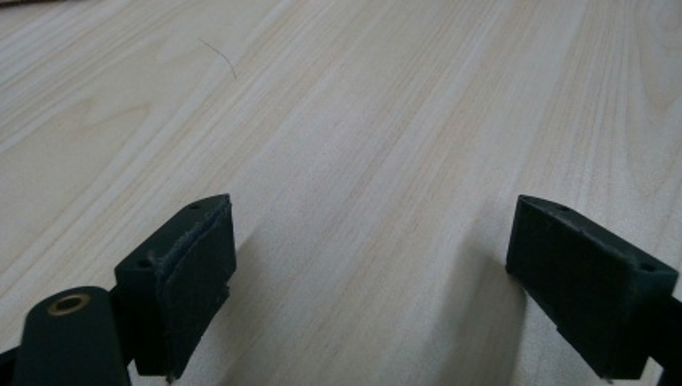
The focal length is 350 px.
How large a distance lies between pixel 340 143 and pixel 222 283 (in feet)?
0.207

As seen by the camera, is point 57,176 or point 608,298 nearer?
point 608,298

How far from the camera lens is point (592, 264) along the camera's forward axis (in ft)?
0.221

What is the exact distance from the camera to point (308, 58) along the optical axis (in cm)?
14.4

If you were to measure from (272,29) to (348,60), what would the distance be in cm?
3.8

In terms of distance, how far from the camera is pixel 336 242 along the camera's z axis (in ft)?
0.354

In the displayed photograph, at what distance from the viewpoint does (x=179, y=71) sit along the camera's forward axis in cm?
14.0

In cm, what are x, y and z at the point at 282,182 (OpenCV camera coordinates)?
(-2.0, -0.4, 11.7)

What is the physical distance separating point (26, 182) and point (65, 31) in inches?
3.03

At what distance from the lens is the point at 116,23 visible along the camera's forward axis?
153 millimetres

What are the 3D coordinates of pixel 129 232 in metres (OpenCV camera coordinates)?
(-0.066, 0.012, 0.108)

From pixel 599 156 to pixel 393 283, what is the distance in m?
0.089

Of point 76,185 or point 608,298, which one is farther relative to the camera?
point 76,185

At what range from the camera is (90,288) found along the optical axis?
0.203 feet

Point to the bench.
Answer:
(362, 121)

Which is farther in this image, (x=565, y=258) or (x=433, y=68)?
(x=433, y=68)

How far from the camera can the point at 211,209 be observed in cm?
8.0

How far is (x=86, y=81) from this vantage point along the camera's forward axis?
0.137m
